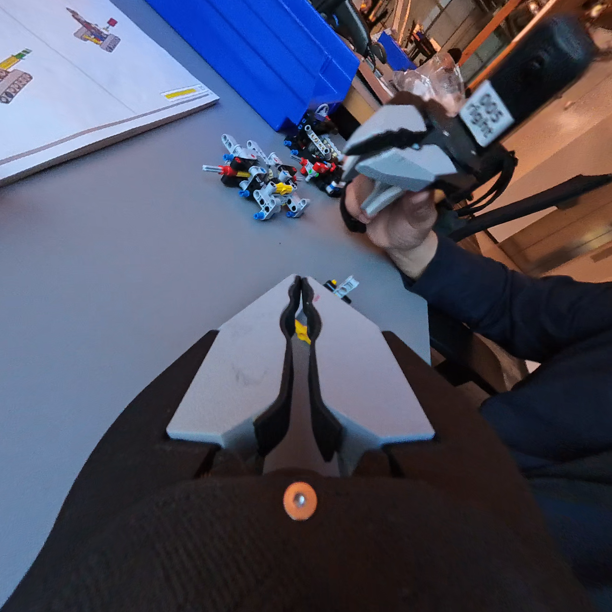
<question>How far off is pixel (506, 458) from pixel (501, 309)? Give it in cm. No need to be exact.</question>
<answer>42 cm</answer>
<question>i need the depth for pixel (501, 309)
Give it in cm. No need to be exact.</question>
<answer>41 cm</answer>
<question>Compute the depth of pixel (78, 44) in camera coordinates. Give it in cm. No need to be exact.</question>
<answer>21 cm</answer>
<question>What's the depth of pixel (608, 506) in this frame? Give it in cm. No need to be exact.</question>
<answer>22 cm</answer>
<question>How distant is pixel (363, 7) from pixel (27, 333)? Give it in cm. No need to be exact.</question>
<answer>487 cm</answer>
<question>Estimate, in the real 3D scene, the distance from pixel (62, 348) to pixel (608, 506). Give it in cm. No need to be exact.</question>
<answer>37 cm</answer>
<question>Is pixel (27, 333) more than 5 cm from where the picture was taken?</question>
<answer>yes</answer>
